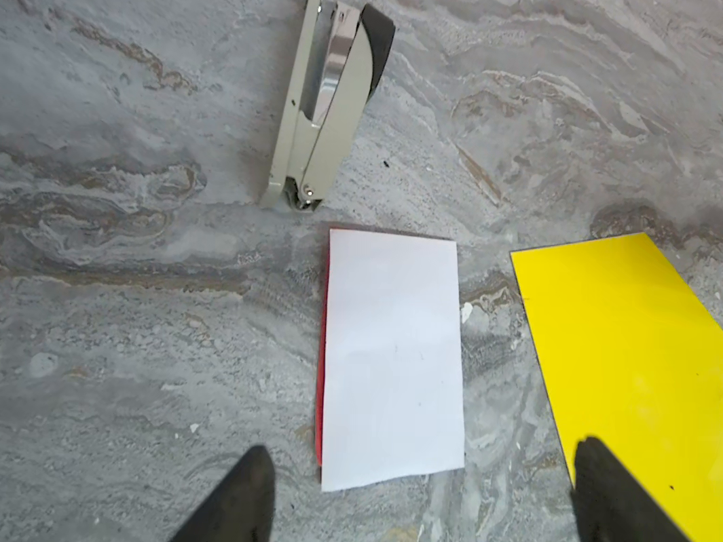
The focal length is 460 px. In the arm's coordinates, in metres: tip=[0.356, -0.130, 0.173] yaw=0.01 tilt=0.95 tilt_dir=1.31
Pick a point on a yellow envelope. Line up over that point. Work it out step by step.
Yellow envelope: pixel (647, 374)
Where the gripper would land: (302, 448)
Gap right in the image ≈ 0.237 m
Gap up in the image ≈ 0.041 m
Image right, in the arm's axes = (cos(yaw), sin(yaw)) = (cos(0.01), sin(0.01)) = (1.000, 0.010)
Image up, in the arm's axes = (-sin(yaw), cos(yaw)) = (-0.010, 1.000)
Move = gap right × image right + gap up × image up = 0.237 × (1.000, 0.010) + 0.041 × (-0.010, 1.000) = (0.237, 0.043) m
Goal = tip + move = (0.356, -0.130) + (0.237, 0.043) = (0.593, -0.087) m
Distance to move = √(0.237² + 0.043²) = 0.241 m
Lined up to begin with (within 0.02 m)? 0.241 ≥ 0.02, so no
